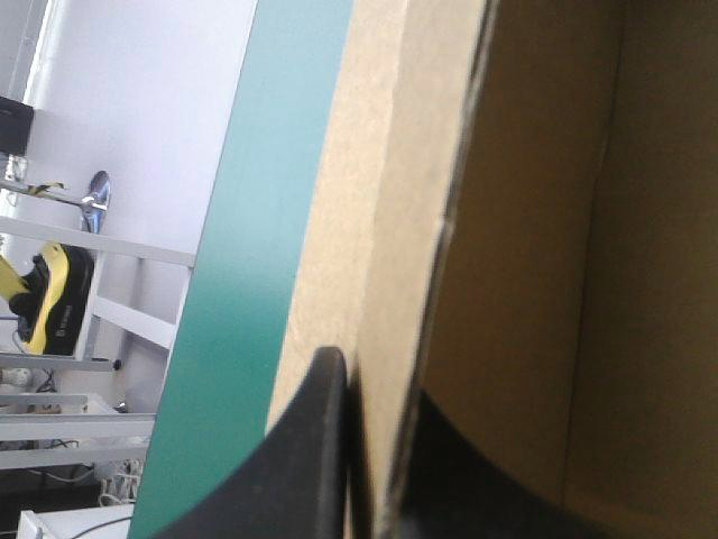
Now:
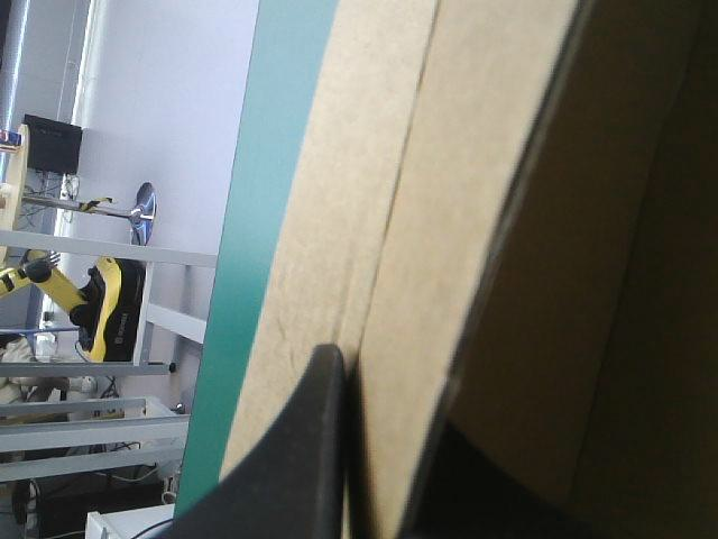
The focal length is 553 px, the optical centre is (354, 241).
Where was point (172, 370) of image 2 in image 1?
[116, 367]
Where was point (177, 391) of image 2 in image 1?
[121, 389]
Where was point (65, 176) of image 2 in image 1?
[12, 157]
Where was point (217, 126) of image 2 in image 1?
[183, 119]
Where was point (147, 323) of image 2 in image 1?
[93, 317]
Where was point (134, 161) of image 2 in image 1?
[89, 147]
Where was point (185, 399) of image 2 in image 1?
[129, 398]
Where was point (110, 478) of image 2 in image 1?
[45, 477]
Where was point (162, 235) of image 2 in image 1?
[114, 226]
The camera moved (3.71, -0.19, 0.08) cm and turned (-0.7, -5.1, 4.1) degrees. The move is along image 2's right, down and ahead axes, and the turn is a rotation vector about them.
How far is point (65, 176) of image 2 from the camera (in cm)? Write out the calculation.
Match in image 1: (12, 157)
Lens distortion: small
With the camera's turn undone = (12, 157) rotated by (0.7, 5.1, -4.1) degrees = (71, 176)
Disparity in x = 71 − 65 = 6 px, too small to triangulate
Depth ≈ 300.0 cm
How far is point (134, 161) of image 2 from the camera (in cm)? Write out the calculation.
Match in image 1: (89, 147)
Lens distortion: small
With the camera's turn undone = (89, 147) rotated by (0.7, 5.1, -4.1) degrees = (141, 161)
Disparity in x = 141 − 134 = 7 px, too small to triangulate
Depth ≈ 241.5 cm
